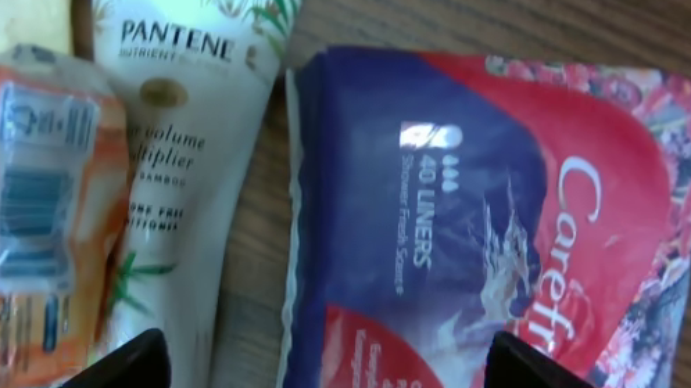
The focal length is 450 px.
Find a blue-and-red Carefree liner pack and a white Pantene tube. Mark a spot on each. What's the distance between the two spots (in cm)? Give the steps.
Blue-and-red Carefree liner pack: pixel (482, 222), depth: about 11.7 cm
White Pantene tube: pixel (183, 110), depth: about 11.8 cm
Difference in the image plane: about 8.3 cm
Depth difference = 11.8 - 11.7 = 0.1 cm
Distance = sqrt(difference in the image plane^2 + depth difference^2) = sqrt(8.3^2 + 0.1^2) = 8.3 cm
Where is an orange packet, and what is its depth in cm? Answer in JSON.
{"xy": [31, 207], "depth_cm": 9.3}
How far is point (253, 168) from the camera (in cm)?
16.8
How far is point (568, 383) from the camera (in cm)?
6.9
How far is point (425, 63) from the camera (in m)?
0.12
